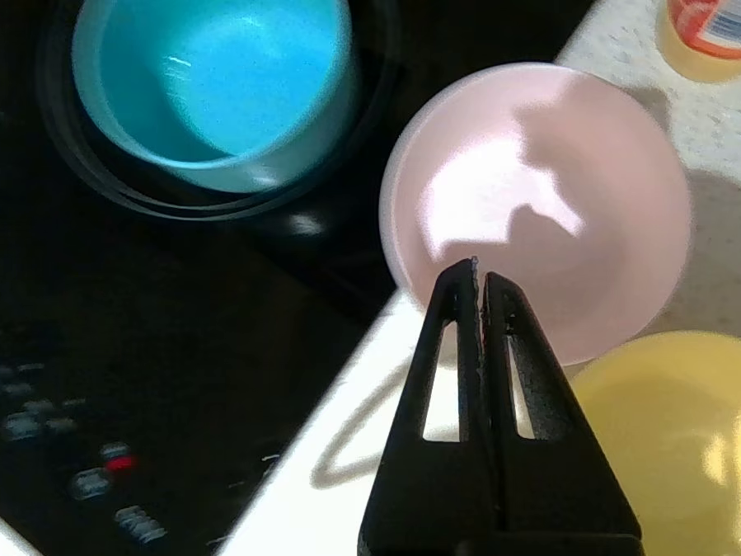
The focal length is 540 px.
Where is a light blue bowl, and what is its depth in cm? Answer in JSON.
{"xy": [218, 79], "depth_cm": 25.8}
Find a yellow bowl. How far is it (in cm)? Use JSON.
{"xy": [727, 438], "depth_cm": 22.7}
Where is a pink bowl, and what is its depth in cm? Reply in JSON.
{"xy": [532, 184], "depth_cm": 24.5}
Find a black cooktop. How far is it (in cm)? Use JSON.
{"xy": [126, 343], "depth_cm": 25.7}
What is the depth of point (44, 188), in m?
0.269
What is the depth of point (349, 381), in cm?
24.9
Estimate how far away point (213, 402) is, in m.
0.250
